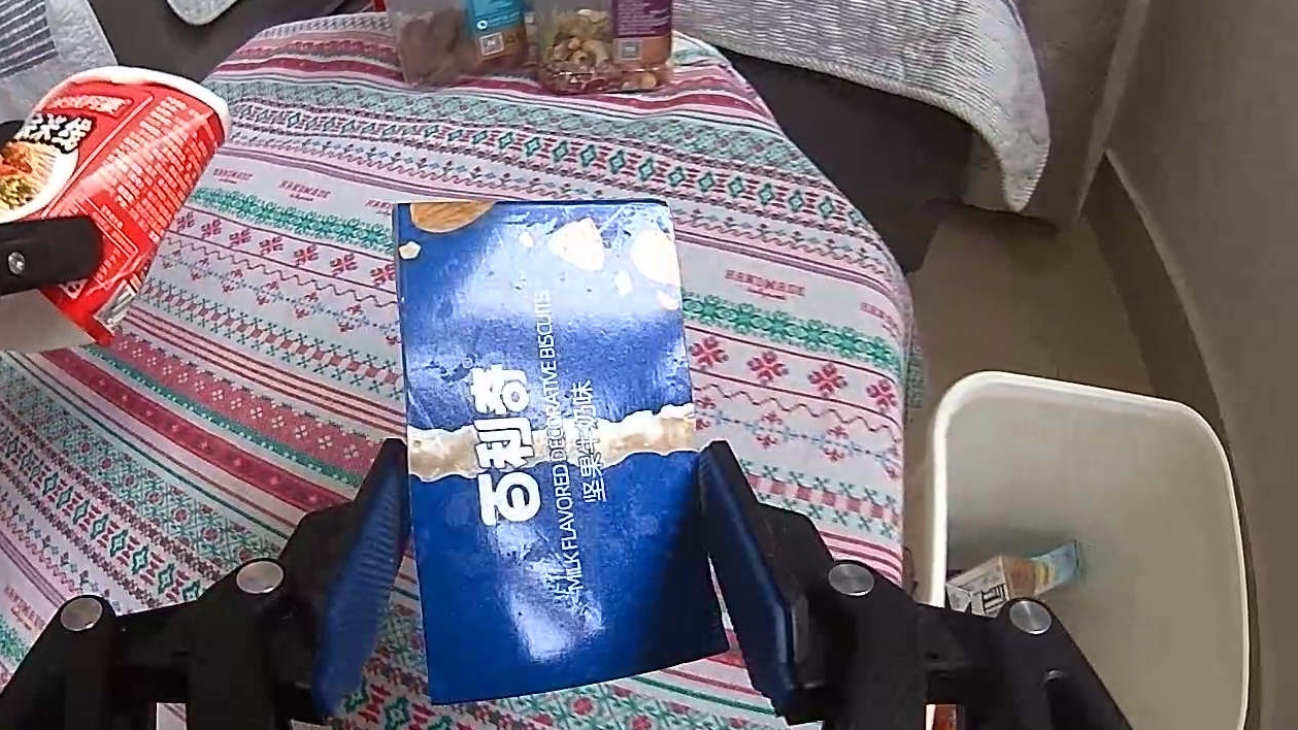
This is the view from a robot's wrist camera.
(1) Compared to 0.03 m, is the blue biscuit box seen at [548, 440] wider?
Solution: yes
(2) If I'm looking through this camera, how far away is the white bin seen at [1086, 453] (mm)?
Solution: It's roughly 263 mm from the lens.
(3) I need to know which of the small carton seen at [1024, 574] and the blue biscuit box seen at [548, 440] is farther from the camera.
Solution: the small carton
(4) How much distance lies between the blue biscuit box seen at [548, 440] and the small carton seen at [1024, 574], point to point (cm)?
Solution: 36.6 cm
